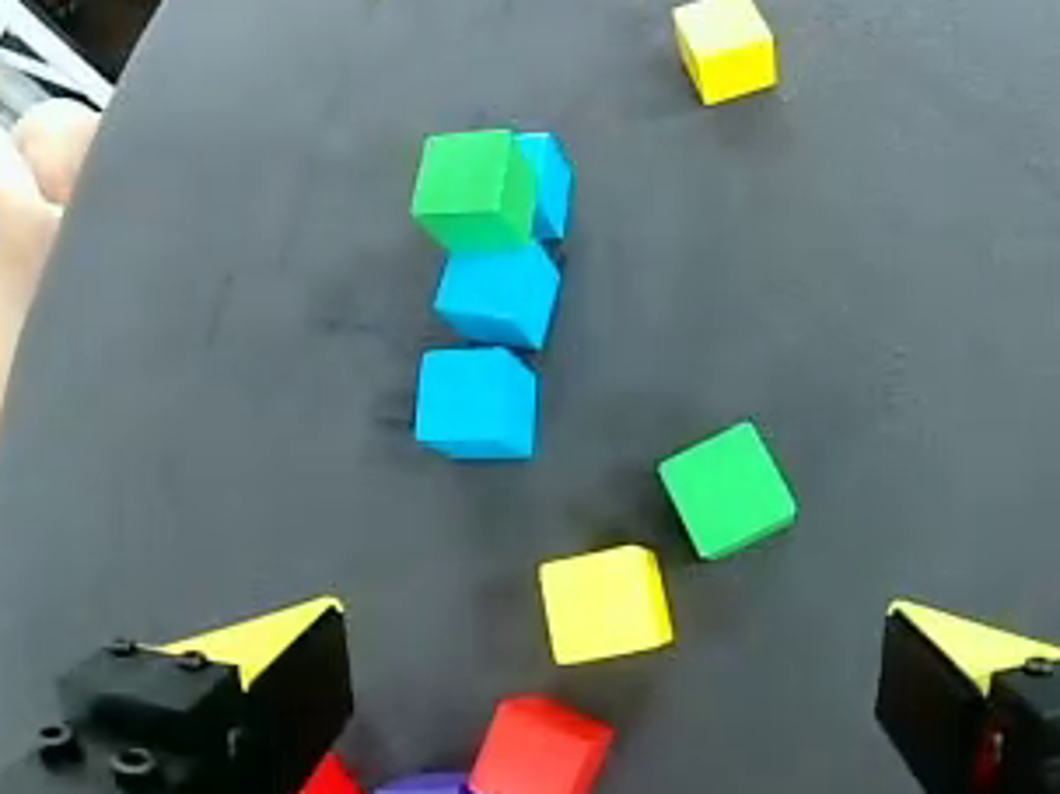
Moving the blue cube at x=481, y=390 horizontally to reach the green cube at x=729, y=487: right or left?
right
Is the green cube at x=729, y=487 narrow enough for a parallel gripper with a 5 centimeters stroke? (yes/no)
yes
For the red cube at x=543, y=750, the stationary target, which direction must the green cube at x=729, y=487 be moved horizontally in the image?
left
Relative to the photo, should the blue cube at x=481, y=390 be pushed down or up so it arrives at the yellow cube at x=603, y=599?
down
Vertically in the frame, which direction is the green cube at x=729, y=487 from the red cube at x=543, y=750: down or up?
up
